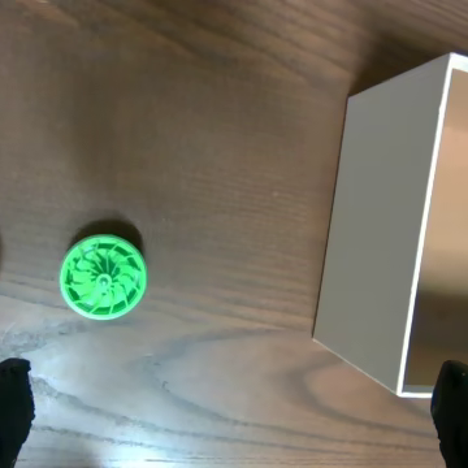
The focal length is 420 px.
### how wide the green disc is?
Approx. 5.0 cm

